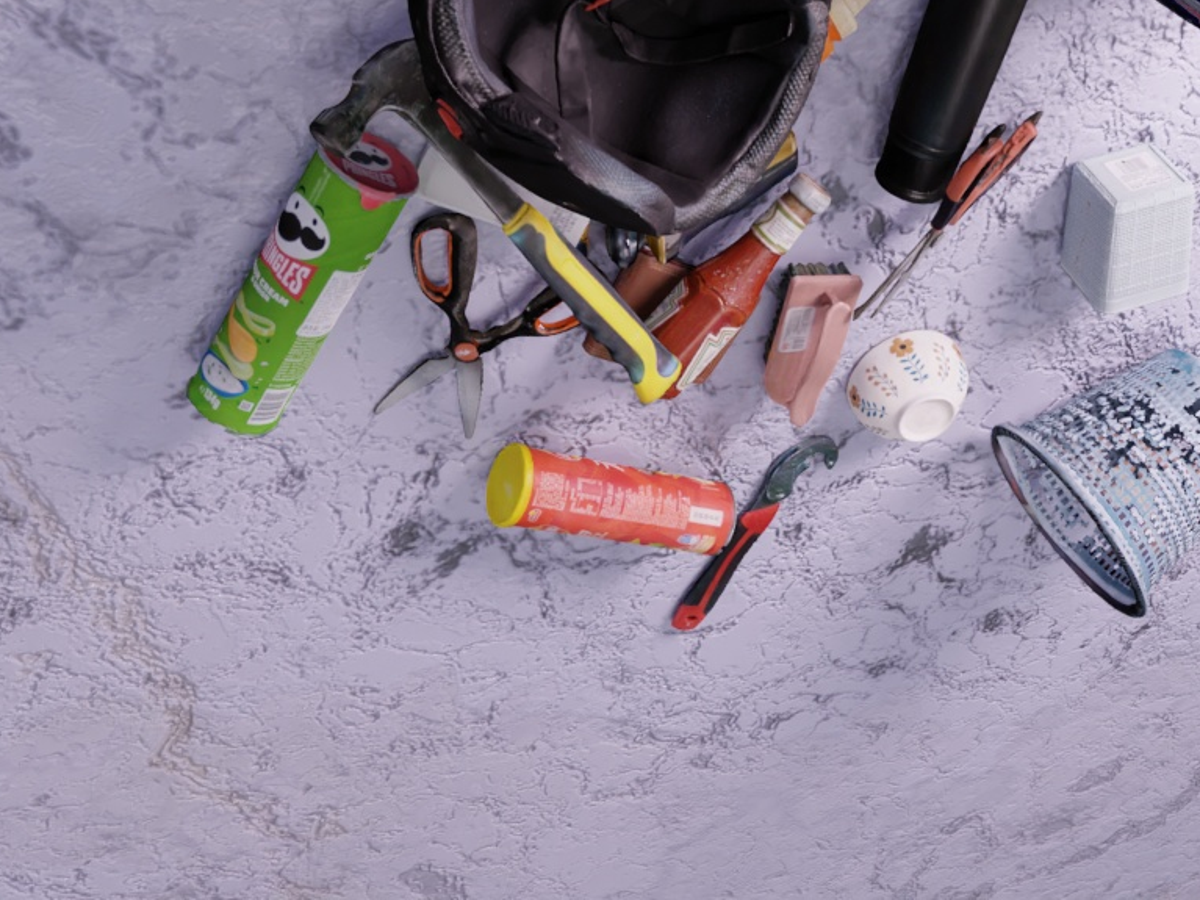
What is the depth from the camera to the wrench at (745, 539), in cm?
139.6
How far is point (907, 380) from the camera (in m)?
1.27
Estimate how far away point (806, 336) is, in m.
1.18
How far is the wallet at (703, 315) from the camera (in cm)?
116.4
